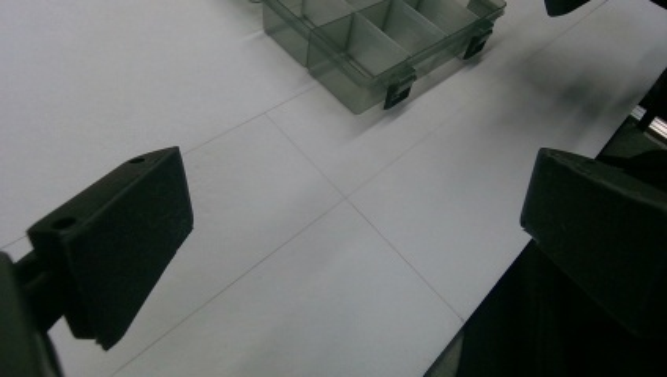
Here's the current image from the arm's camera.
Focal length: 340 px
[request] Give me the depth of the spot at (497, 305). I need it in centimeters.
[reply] Approximately 22.0 cm
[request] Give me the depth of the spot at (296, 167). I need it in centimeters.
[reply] Approximately 24.1 cm
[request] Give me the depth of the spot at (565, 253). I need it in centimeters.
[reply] Approximately 8.4 cm
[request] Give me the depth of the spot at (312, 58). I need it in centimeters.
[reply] Approximately 27.3 cm
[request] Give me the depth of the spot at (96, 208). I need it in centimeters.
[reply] Approximately 6.3 cm
